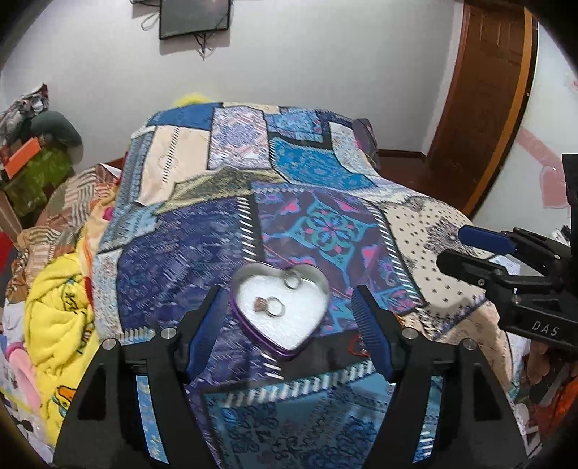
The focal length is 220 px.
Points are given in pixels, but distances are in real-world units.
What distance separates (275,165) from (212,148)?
0.185 meters

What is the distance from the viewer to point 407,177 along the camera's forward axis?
1.702m

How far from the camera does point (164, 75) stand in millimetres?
917

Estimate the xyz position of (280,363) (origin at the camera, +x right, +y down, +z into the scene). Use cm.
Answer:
(-0.9, 12.2, 18.1)

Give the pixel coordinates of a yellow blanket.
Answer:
(58,318)

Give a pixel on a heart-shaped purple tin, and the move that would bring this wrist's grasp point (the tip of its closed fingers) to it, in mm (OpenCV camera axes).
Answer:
(253, 330), offset (-32, 51, 49)

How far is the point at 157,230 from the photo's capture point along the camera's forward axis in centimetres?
27.4

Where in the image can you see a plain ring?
(292, 280)

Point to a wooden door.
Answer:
[484, 101]

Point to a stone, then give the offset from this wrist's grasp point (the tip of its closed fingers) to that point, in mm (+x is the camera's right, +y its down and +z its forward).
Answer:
(259,305), offset (-28, 34, 72)

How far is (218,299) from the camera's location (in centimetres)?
10.0

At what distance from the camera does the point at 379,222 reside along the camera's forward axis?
0.328 meters

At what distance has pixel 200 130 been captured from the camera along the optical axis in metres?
0.570

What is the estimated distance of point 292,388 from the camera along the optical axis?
0.163m

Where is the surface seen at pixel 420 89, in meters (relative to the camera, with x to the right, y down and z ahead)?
(1.150, -1.263, 1.395)

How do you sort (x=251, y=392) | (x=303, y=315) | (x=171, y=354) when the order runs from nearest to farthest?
(x=171, y=354), (x=251, y=392), (x=303, y=315)

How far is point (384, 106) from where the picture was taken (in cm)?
149.2

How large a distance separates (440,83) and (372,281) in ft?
7.351

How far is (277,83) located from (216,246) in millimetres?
1346

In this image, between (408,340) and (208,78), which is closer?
(408,340)

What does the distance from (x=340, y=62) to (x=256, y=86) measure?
0.607m

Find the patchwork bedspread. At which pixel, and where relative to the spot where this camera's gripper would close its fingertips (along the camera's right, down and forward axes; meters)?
[188, 253], offset (-0.121, -0.010, 0.114)

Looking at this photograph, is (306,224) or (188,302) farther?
(306,224)
